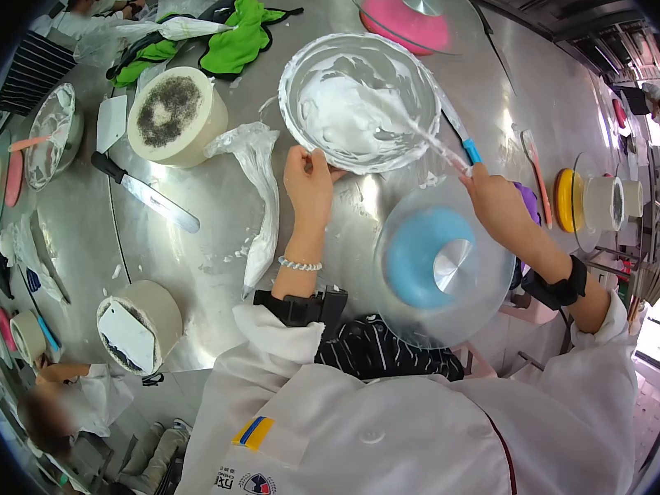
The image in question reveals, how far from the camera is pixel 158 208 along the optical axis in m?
0.370

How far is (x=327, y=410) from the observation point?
187 millimetres

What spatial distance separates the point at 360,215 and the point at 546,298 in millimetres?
319

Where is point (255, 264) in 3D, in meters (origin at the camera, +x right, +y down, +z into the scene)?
(-0.117, 0.026, 0.384)

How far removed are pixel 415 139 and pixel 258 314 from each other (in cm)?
33.6

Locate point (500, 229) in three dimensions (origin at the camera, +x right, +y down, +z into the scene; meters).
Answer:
(0.184, -0.020, 0.230)

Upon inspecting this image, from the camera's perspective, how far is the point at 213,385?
24.0 cm

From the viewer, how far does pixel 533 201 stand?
40.8 cm

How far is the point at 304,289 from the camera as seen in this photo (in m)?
0.298

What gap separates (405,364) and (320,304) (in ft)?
0.551

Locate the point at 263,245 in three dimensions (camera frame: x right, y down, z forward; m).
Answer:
(-0.103, -0.003, 0.385)

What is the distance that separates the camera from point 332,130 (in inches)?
15.00

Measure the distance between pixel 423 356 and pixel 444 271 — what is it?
5.68 inches

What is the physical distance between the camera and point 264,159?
35.4cm

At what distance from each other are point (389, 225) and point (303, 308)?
0.702 ft

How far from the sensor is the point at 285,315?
0.920 ft

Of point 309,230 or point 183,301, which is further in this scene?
point 183,301

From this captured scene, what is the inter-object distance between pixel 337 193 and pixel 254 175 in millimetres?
141

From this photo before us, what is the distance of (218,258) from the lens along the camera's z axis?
1.326 ft
